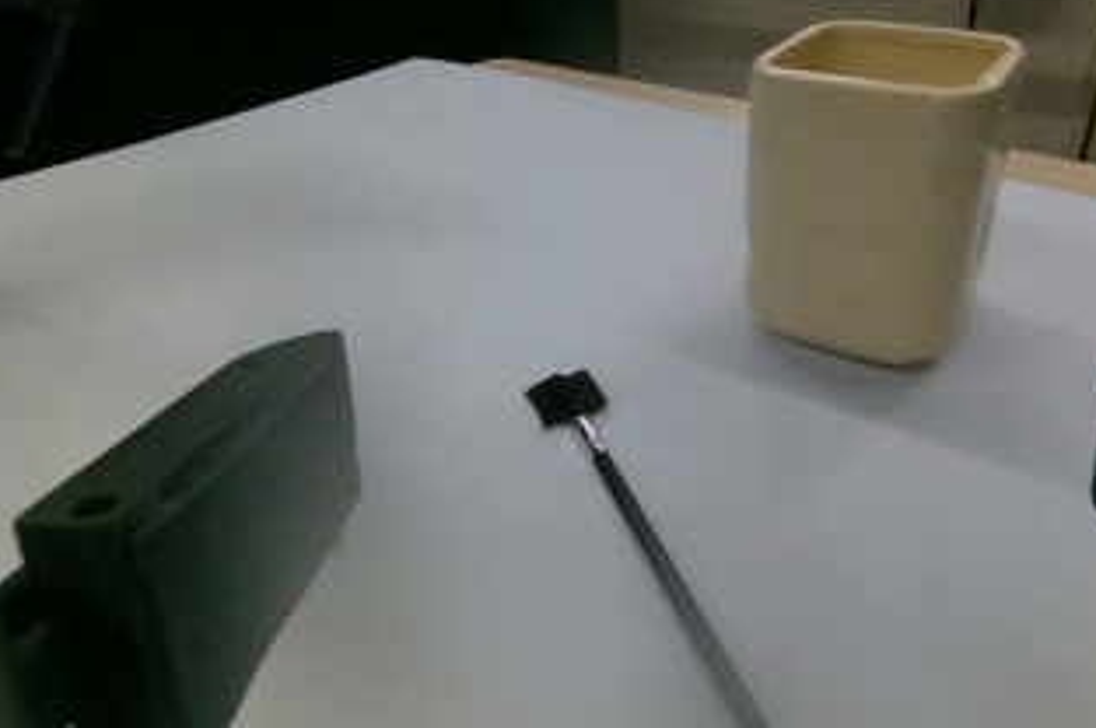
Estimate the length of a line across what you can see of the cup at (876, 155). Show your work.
Physical size: about 13.3 cm
Edges: (853, 355), (892, 25)
Apparent size = sqrt((892 - 853)^2 + (355 - 25)^2) = 332 px
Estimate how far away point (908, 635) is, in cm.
19.8
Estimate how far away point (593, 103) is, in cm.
58.3
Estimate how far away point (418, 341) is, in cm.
32.2
